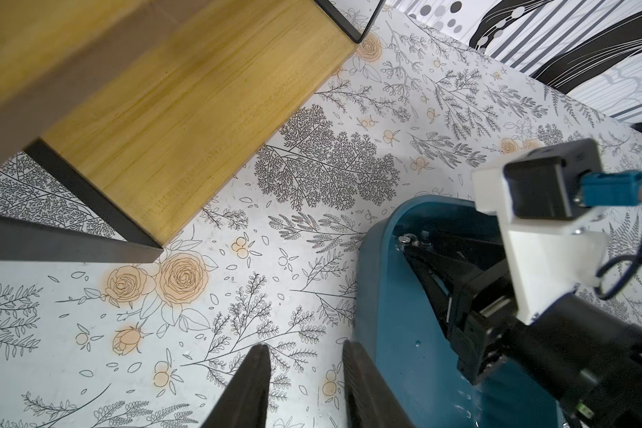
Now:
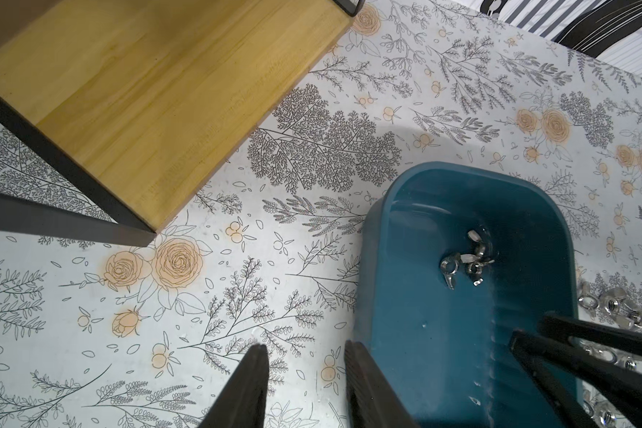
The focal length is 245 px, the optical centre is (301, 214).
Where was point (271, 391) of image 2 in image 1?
[274, 407]
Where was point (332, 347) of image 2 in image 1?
[333, 362]
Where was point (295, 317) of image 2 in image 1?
[298, 332]
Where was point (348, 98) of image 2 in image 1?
[351, 120]
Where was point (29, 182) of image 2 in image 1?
[26, 192]
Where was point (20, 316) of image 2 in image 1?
[12, 334]
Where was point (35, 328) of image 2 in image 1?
[29, 347]
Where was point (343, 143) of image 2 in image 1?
[346, 163]
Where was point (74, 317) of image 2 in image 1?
[72, 335]
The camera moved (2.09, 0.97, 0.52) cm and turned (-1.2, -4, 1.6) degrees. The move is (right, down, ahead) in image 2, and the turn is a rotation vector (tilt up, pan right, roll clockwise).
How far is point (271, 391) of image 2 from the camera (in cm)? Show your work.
In image 1: (274, 407)
Lens distortion: small, but non-square pixels can throw off triangulation
Depth by eye ≈ 20.2 cm
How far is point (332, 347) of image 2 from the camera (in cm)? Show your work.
In image 1: (333, 362)
Lens distortion: small, but non-square pixels can throw off triangulation
Depth by eye ≈ 21.5 cm
